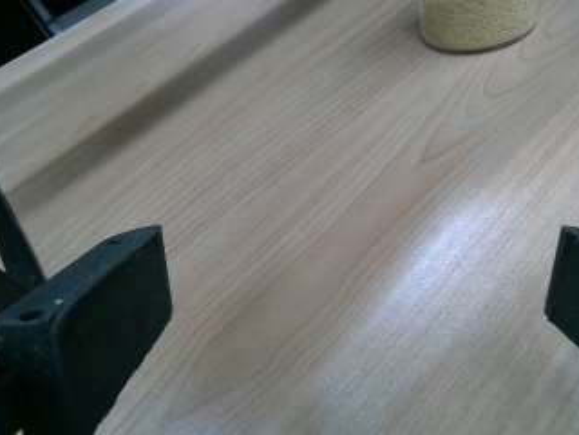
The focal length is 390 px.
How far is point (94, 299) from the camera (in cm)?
6.7
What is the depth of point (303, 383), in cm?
11.4
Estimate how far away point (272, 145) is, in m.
0.189
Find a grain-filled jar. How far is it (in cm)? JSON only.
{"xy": [467, 26], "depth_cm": 18.2}
